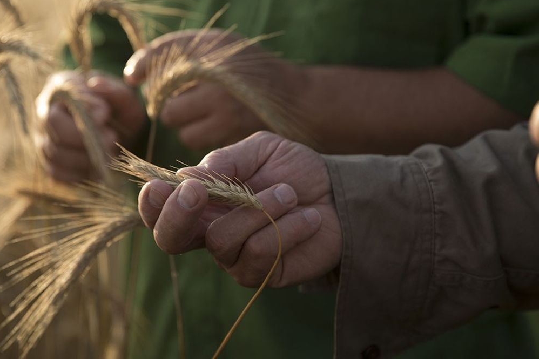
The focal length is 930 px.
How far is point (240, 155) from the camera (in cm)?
53.4
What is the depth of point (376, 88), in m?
0.718
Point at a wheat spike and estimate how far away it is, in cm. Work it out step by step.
Pixel: (222, 74)
Edges: (154, 56), (314, 142)
Size in pixels = √((314 − 154)² + (142 − 56)²) = 182 px
Actual size ≈ 12.5 cm
Distance = focal length × actual size ÷ size in pixels = 930 × 12.5 ÷ 182 = 63.9 cm
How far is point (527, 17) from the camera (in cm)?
66.5
